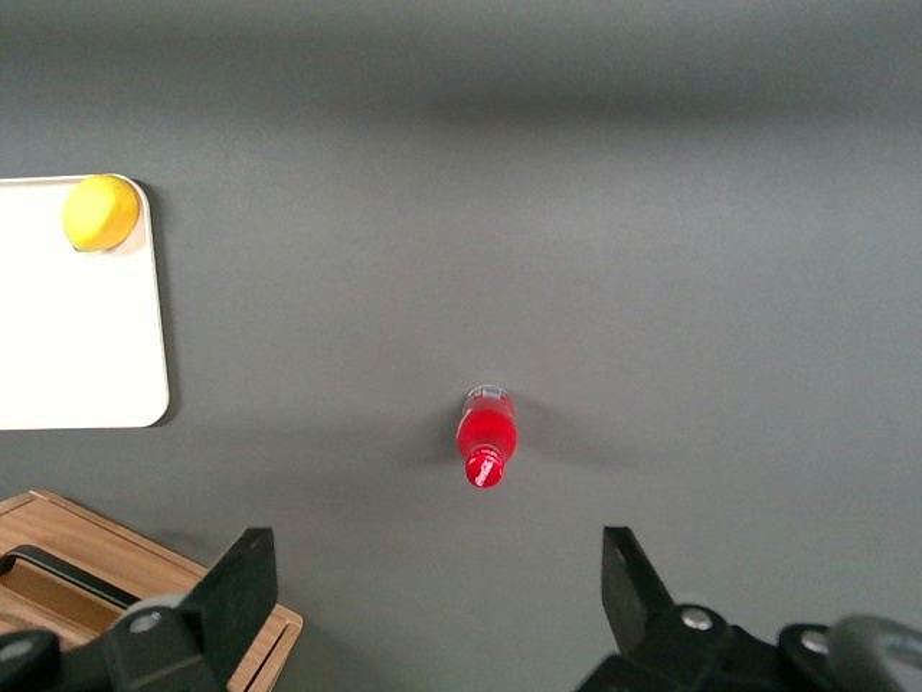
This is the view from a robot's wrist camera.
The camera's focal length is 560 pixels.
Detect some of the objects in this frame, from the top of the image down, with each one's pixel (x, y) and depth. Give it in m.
- yellow lemon: [101, 211]; 0.542 m
- white tray: [81, 336]; 0.604 m
- red bottle: [487, 431]; 0.460 m
- wooden box: [110, 551]; 0.581 m

